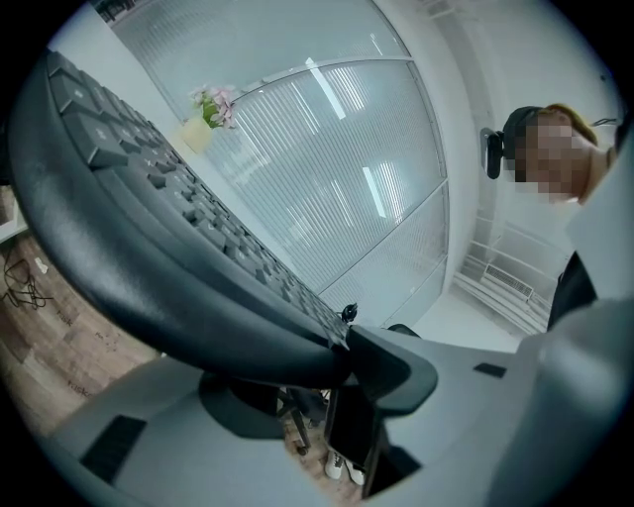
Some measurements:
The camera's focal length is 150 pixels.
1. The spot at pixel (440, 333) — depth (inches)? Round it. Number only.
80
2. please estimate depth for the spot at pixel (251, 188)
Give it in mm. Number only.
572
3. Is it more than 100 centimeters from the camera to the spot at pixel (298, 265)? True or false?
False.
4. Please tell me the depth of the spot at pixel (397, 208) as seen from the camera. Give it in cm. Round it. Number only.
96
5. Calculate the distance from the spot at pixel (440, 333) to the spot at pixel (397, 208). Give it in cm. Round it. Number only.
258
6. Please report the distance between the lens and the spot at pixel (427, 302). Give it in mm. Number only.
2103
